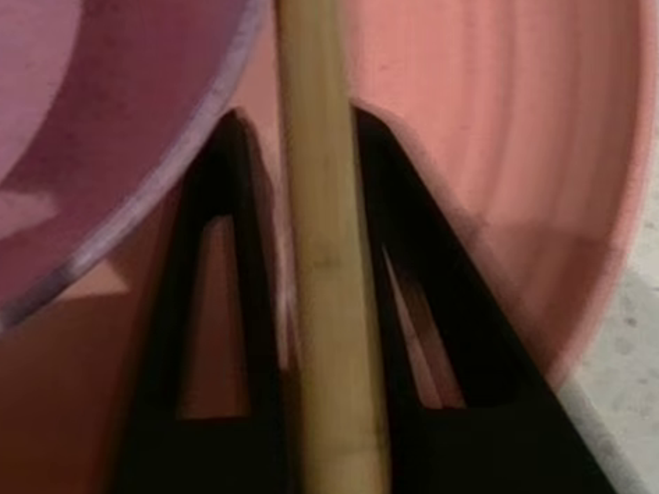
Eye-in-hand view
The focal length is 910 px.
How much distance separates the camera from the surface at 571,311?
143 mm
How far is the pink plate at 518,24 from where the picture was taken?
161 mm
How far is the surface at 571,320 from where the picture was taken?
141 mm
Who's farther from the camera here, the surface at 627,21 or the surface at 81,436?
The surface at 627,21
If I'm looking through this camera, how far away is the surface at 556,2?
160 mm
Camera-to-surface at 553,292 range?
145 mm
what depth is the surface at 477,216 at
152 mm
